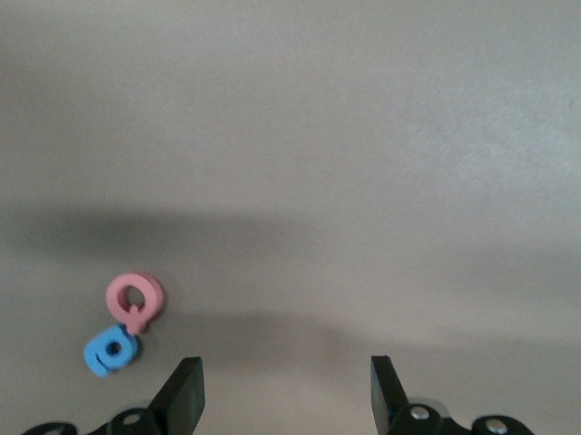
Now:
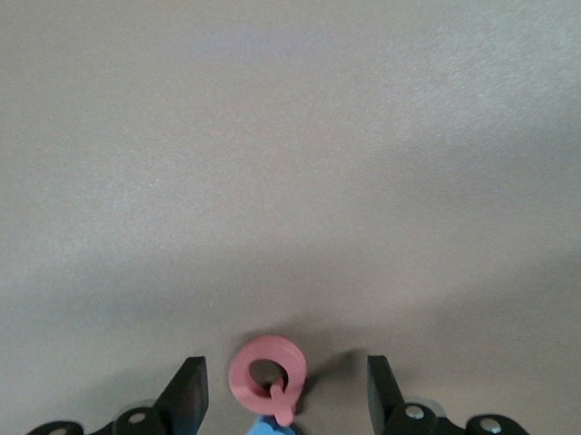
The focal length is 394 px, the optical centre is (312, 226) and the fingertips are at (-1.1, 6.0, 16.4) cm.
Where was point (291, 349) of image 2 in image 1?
[154, 287]
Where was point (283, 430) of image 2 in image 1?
[128, 336]
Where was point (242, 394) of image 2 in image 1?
[112, 303]
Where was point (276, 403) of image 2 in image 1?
[131, 317]
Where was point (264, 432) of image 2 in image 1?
[115, 333]
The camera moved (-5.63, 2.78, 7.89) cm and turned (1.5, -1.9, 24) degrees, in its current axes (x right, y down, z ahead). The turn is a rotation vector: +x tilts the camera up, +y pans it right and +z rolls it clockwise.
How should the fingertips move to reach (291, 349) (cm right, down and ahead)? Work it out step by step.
Match in image 1: (154, 287)
Lens distortion: small
With the camera's turn undone = (154, 287) rotated by (-1.5, 1.9, -24) degrees = (208, 353)
Shift in x = 208 − 291 = -83 px
Pixels from centre = 208 − 312 = -104 px
Depth = (focal length × move right − pixels from centre × move ahead) ÷ shift = (394 × (-5.63) − (-104) × 7.89) ÷ (-83) = (-2218.22 − (-820.56)) ÷ (-83) = -1397.66 ÷ (-83) = 16.8 cm
Right of the camera = (x − centre x) × depth ÷ focal length = (291 − 312) × 16.8 ÷ 394 = -0.9 cm
Down from the camera = (y − centre y) × depth ÷ focal length = (349 − 226) × 16.8 ÷ 394 = 5.2 cm
Offset = (right, down, depth) − fingertips = (-0.9, 5.2, 16.8) − (-1.1, 6.0, 16.4) = (0.2, -0.8, 0.4) cm
Between the fingers? maybe
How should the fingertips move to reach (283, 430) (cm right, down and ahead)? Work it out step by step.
Match in image 1: (128, 336)
Lens distortion: small
With the camera's turn undone = (128, 336) rotated by (-1.5, 1.9, -24) degrees = (204, 408)
Shift in x = 204 − 283 = -79 px
Pixels from centre = 204 − 312 = -108 px
Depth = (focal length × move right − pixels from centre × move ahead) ÷ shift = (394 × (-5.63) − (-108) × 7.89) ÷ (-79) = (-2218.22 − (-852.12)) ÷ (-79) = -1366.1 ÷ (-79) = 17.3 cm
Right of the camera = (x − centre x) × depth ÷ focal length = (283 − 312) × 17.3 ÷ 394 = -1.3 cm
Down from the camera = (y − centre y) × depth ÷ focal length = (430 − 226) × 17.3 ÷ 394 = 9.0 cm
Offset = (right, down, depth) − fingertips = (-1.3, 9.0, 17.3) − (-1.1, 6.0, 16.4) = (-0.2, 3.0, 0.9) cm
Between the fingers? no
